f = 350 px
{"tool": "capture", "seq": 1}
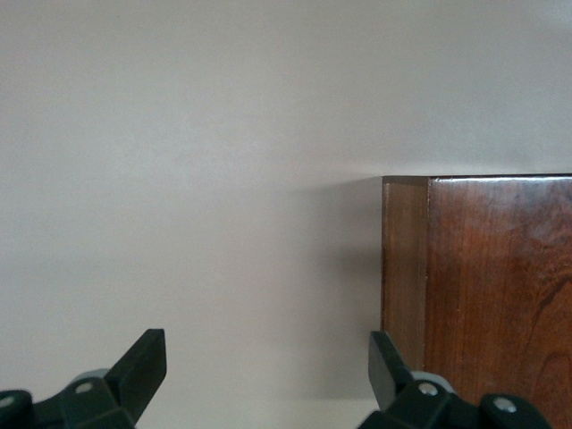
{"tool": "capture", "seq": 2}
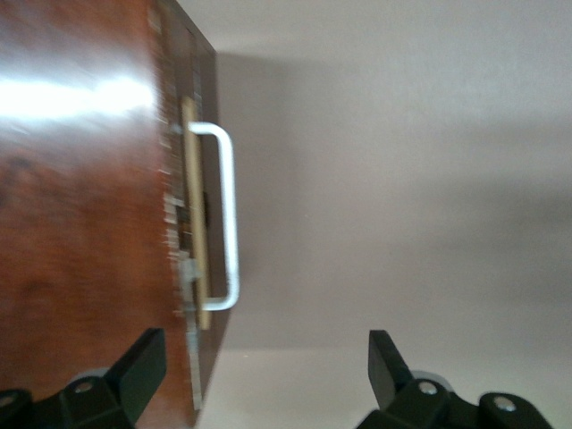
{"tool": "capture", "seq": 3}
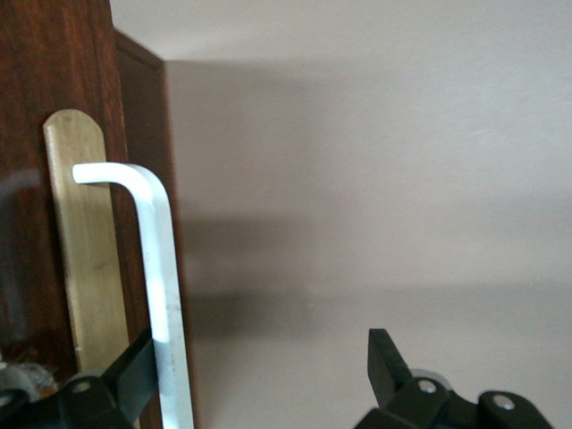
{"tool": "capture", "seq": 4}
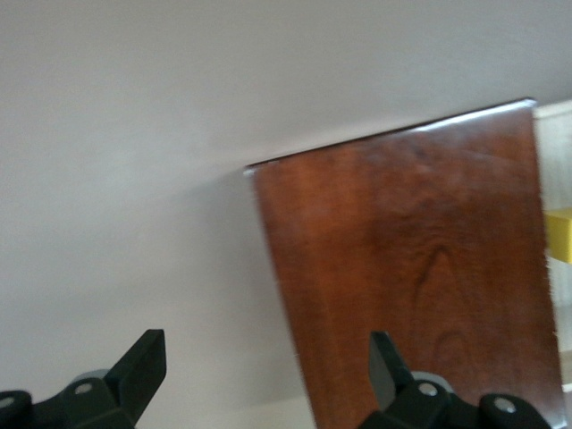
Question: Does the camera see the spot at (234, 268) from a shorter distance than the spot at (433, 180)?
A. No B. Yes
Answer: A.

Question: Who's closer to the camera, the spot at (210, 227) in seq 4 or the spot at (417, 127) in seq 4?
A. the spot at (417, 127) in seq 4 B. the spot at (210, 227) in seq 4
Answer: A.

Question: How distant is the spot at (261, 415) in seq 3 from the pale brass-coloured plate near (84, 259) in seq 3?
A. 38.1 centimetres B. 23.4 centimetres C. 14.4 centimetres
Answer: B.

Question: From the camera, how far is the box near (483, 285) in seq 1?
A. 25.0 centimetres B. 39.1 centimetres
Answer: B.

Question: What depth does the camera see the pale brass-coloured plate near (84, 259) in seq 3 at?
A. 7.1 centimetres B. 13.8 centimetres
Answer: B.

